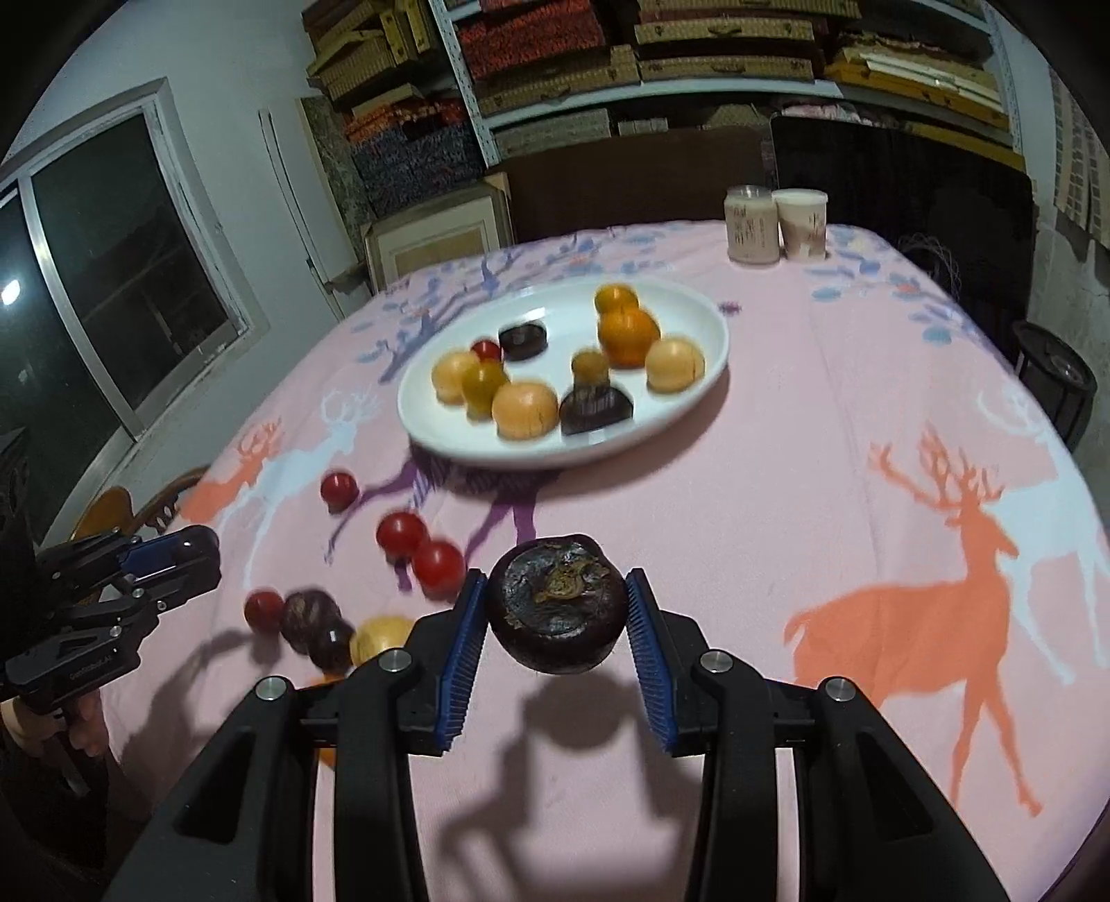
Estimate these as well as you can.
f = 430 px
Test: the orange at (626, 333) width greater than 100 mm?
Nope.

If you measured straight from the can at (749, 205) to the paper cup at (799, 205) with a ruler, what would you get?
Approximately 63 mm.

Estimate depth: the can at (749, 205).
Approximately 375 mm.

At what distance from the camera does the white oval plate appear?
Approximately 400 mm.

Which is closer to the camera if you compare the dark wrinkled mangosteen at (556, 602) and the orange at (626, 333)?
The dark wrinkled mangosteen.

